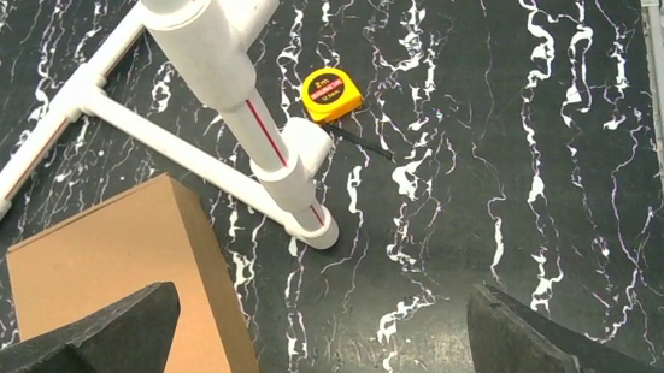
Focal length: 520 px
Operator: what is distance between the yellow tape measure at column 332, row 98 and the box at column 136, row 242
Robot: 24.6 cm.
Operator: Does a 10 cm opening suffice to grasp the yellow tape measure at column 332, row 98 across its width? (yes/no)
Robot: Yes.
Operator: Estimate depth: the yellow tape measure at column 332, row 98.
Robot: 55.6 cm.
